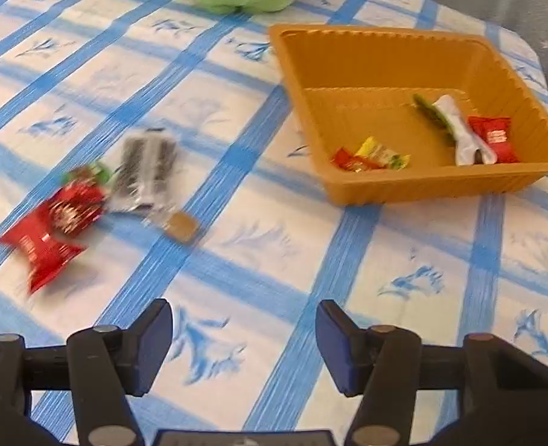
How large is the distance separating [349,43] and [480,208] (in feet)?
0.697

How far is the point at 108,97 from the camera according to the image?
422 mm

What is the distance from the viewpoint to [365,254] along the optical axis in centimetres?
34.5

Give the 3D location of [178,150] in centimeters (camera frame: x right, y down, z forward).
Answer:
(-8.4, -6.4, 38.9)

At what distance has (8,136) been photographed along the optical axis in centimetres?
37.0

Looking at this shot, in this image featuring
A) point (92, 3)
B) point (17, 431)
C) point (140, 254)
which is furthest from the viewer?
point (92, 3)

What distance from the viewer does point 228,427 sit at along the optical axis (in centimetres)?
25.1

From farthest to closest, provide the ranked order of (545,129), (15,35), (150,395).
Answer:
(15,35), (545,129), (150,395)

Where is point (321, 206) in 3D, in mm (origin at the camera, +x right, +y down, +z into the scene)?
(39, -14, 371)

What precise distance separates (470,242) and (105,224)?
302 mm

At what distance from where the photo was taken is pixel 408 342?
9.6 cm

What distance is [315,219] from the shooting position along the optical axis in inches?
14.23

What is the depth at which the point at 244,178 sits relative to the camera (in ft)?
1.241

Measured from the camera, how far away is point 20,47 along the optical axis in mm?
462

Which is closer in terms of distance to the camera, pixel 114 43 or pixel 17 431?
pixel 17 431

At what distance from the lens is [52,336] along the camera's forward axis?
0.876ft

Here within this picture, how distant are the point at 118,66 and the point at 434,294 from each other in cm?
39.4

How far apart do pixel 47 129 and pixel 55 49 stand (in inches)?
6.04

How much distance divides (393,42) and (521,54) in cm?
34.9

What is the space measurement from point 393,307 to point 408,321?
0.015 m

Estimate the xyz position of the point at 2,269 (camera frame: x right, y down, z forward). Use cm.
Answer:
(-20.0, 3.7, 28.9)

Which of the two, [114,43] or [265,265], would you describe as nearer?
[265,265]

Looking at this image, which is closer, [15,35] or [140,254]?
[140,254]
